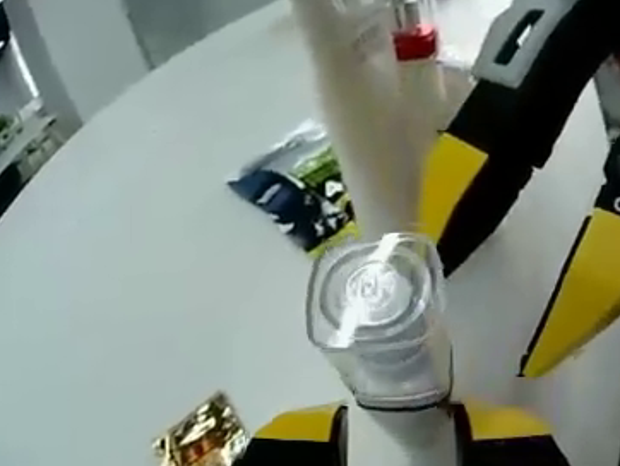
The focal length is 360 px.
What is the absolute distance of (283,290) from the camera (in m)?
0.236

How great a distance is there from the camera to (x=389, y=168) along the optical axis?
0.150m

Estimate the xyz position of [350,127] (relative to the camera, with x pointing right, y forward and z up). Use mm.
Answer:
(14, 133, 40)

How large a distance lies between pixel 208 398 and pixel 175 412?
0.027 metres

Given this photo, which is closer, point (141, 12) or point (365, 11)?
point (365, 11)

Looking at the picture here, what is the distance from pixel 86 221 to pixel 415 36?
0.452 m

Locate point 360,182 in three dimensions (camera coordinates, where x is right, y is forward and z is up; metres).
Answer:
(0.021, 0.155, 0.022)

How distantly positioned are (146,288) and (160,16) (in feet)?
10.275

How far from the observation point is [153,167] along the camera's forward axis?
449mm

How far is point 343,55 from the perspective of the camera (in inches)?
4.43

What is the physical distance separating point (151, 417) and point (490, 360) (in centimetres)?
21.1

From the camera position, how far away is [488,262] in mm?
199

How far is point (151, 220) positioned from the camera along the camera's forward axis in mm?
357

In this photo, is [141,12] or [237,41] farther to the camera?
[141,12]

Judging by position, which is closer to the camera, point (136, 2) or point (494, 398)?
point (494, 398)

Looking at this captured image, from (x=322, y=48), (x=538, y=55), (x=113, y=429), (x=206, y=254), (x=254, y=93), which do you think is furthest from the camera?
(x=254, y=93)

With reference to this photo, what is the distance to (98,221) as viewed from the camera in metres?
0.406

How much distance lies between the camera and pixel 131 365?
0.236 m

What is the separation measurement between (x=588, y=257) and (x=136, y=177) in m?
0.494

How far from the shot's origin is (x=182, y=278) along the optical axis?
0.279m

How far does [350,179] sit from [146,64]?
3.082 metres

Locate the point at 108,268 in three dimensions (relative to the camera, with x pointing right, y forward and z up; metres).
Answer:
(-0.208, 0.329, -0.032)

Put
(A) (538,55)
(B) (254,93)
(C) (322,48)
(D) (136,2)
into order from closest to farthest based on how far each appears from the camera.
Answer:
1. (A) (538,55)
2. (C) (322,48)
3. (B) (254,93)
4. (D) (136,2)
